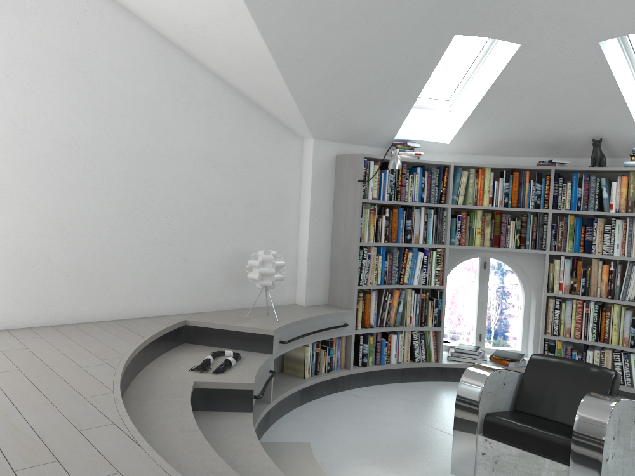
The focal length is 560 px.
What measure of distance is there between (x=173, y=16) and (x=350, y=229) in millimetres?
2228

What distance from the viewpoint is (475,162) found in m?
5.56

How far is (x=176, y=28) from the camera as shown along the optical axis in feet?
12.8

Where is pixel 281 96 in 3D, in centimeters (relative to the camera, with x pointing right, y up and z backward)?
(-28, 109, -433)

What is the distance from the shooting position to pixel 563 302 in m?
5.25

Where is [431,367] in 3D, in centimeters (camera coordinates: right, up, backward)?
(106, -120, -528)

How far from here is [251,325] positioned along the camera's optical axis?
4057 millimetres

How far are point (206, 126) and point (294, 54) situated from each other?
0.96 m

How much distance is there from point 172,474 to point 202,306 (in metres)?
2.70

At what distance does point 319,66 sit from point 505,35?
4.84ft

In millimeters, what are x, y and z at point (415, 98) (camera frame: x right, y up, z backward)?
(838, 1195, -4778)

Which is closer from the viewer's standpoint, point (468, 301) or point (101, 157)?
point (101, 157)

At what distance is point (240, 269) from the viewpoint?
15.3 feet

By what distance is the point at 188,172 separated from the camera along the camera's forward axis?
14.1 ft

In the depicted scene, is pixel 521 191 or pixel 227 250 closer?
pixel 227 250

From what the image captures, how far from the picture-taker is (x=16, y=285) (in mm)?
3575

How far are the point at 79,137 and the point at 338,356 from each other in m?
2.71

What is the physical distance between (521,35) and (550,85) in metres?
0.61

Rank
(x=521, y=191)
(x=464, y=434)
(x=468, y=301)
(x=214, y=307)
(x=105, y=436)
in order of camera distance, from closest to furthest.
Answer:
(x=105, y=436), (x=464, y=434), (x=214, y=307), (x=521, y=191), (x=468, y=301)

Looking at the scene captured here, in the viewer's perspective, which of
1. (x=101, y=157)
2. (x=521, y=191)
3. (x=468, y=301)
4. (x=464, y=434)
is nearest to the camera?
(x=464, y=434)

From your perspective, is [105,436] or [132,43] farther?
[132,43]

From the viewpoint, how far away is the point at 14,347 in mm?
3163

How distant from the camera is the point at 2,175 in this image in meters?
3.47
